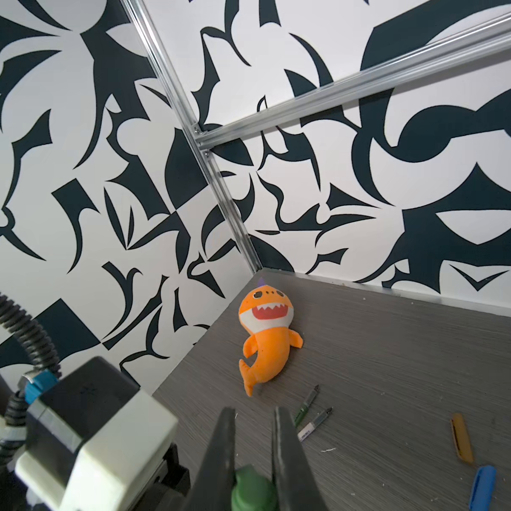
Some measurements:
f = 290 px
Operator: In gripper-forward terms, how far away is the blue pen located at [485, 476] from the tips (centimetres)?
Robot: 13.3 centimetres
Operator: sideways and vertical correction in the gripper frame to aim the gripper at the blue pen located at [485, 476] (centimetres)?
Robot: Right by 28.4 centimetres / down by 28.7 centimetres
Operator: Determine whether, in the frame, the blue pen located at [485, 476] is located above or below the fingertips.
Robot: Below
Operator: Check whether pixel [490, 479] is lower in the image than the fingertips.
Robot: Yes
